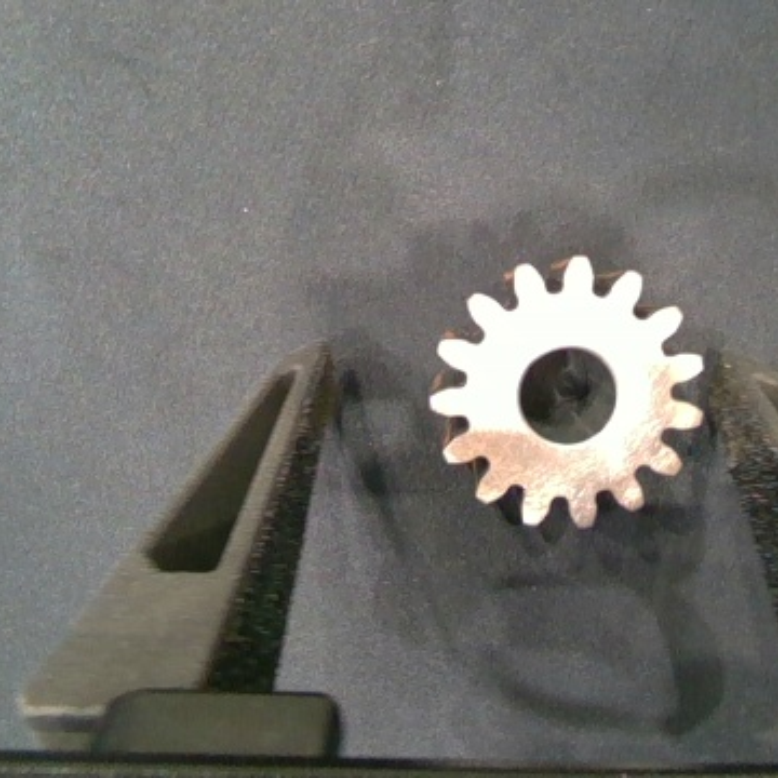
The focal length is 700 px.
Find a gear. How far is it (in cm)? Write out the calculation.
Pixel: (575, 320)
Edge pixels: (437, 392), (671, 392)
Span in the image = 671 − 437 = 234 px
True span ≈ 3.8 cm
Depth = focal length × true span / span in the image = 700 × 3.8 / 234 = 11.4 cm
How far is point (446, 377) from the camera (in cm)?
13.0
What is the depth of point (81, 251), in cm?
12.8
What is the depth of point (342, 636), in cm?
14.0
